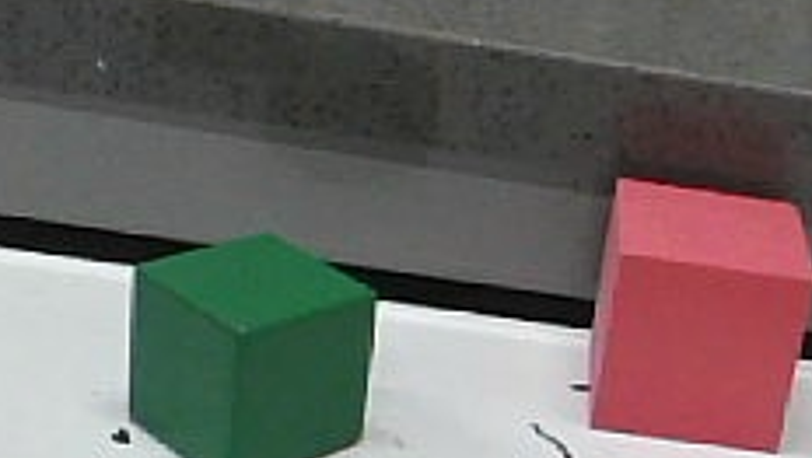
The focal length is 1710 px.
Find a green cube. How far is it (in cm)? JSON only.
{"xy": [250, 333], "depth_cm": 44.2}
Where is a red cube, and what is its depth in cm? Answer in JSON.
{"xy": [708, 270], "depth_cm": 49.7}
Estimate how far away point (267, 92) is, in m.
0.551
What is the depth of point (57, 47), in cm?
54.5
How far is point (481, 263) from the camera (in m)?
0.580
